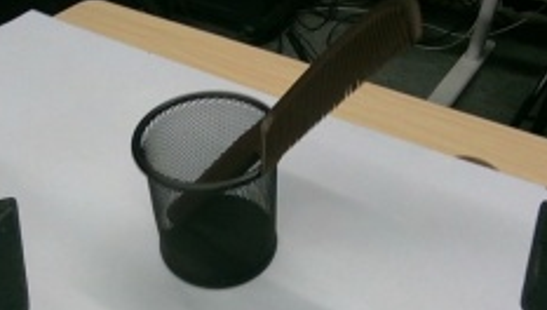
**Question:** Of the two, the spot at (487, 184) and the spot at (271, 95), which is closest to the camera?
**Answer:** The spot at (487, 184)

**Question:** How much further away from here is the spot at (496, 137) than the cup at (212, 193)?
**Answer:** 22.3 centimetres

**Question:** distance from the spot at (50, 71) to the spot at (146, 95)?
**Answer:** 12.0 centimetres

